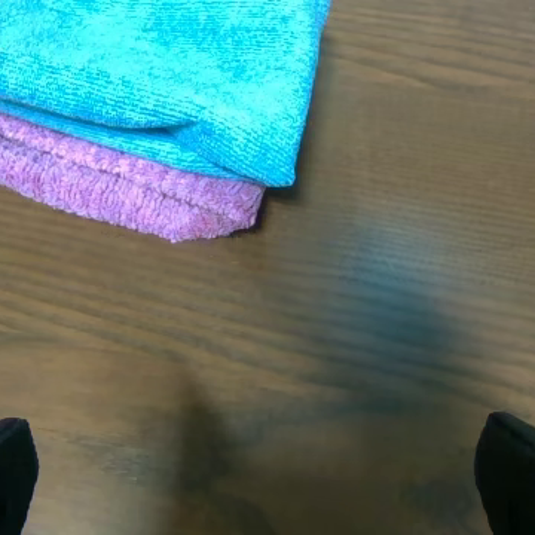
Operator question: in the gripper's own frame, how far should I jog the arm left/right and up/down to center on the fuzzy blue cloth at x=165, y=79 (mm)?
Left by 31 millimeters, then up by 56 millimeters

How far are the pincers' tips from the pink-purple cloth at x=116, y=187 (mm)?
150 millimeters

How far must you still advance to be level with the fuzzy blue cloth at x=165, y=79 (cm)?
12.4 centimeters

